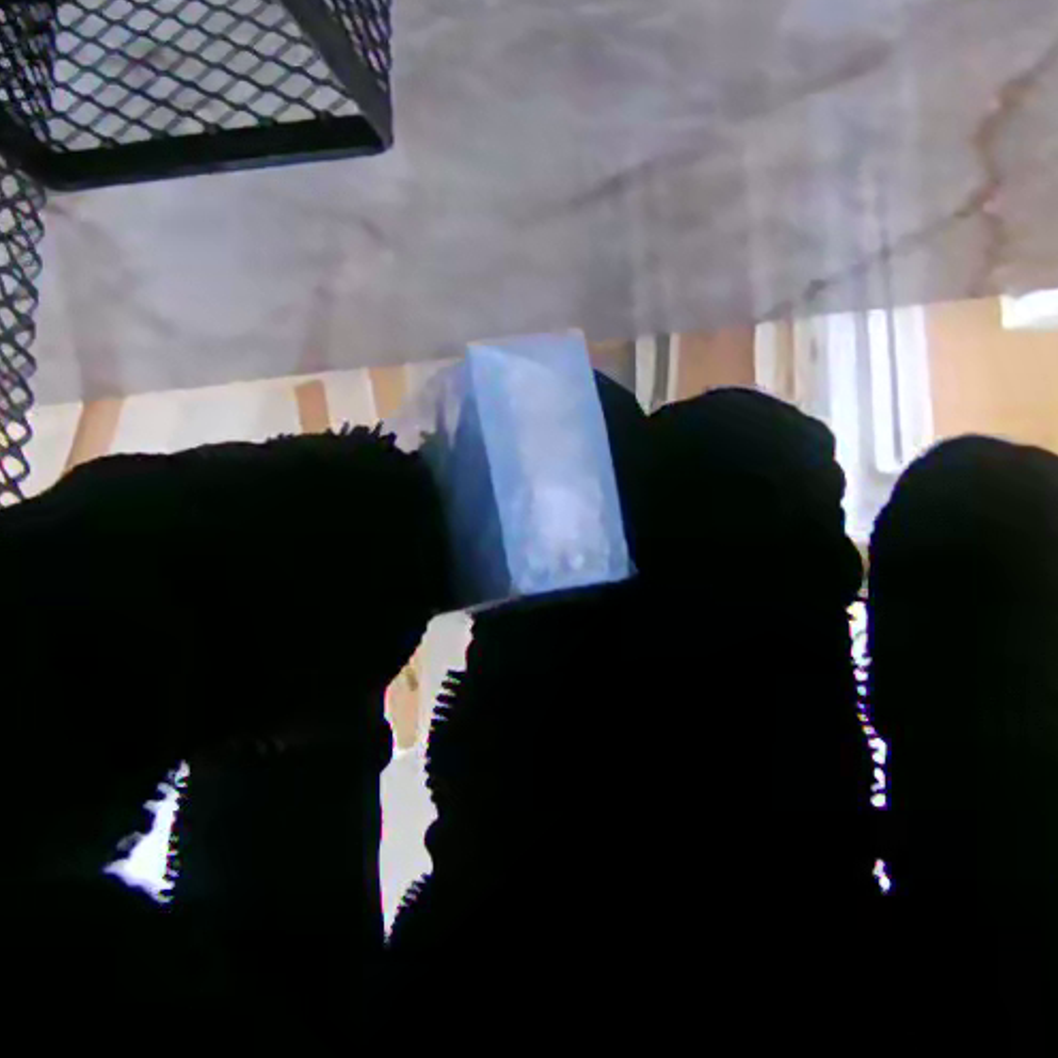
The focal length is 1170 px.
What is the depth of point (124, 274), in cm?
31.4
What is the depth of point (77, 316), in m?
0.349
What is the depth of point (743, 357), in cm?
36.6
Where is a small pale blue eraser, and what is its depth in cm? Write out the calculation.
Position in the image: (506, 419)
Edges: (437, 485), (609, 449)
Size in the image = sqrt((609 - 437)**2 + (485 - 449)**2) = 176 px
Real size ~ 1.4 cm
Distance from the camera = focal length * real size / size in the image = 1170 * 1.4 / 176 = 9.3 cm
